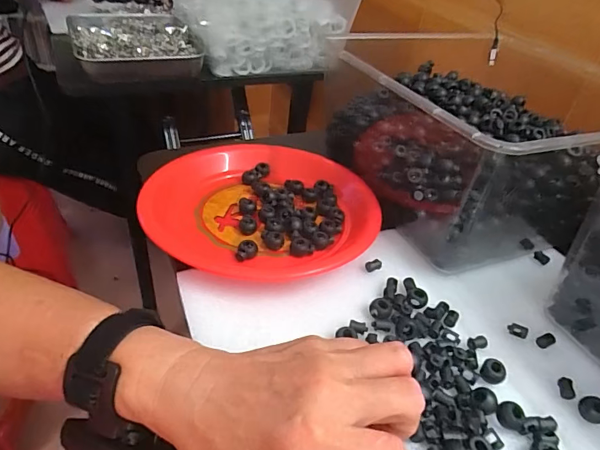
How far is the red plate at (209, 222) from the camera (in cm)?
43.4
